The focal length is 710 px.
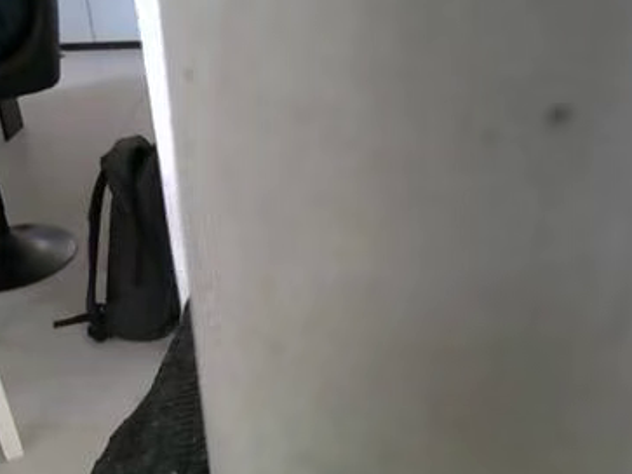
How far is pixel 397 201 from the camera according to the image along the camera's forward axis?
1.99 inches

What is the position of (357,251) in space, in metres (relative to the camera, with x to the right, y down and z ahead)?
(0.003, 0.001, 0.052)

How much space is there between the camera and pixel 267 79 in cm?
5.1

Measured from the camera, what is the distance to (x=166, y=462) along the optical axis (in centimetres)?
6.8

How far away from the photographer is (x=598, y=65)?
0.046 meters

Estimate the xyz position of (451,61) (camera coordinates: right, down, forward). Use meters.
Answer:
(0.009, -0.012, 0.047)

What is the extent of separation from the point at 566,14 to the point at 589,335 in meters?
0.023

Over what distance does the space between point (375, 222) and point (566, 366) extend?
1.9 centimetres

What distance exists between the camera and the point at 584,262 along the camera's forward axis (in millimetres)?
50

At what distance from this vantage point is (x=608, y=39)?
4.6 centimetres

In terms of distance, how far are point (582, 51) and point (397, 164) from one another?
1.4cm

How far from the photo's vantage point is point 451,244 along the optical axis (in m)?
0.051

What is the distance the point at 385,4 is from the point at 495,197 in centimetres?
1.5

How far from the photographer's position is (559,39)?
0.150ft

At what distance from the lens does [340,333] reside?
0.055 meters

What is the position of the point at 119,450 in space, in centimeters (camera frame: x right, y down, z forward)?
(-1.9, 2.1, 6.9)
